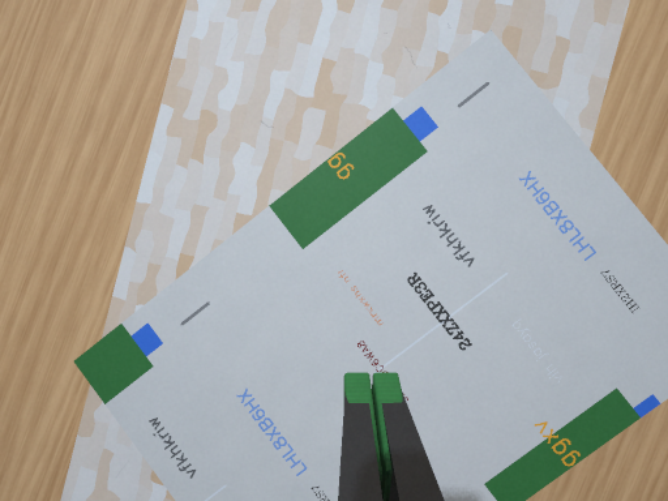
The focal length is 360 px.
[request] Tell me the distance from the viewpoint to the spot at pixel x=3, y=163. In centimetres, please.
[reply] 21.0
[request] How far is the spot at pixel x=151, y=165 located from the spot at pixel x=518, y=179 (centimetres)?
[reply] 20.3
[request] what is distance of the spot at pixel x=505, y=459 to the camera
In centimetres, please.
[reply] 19.3
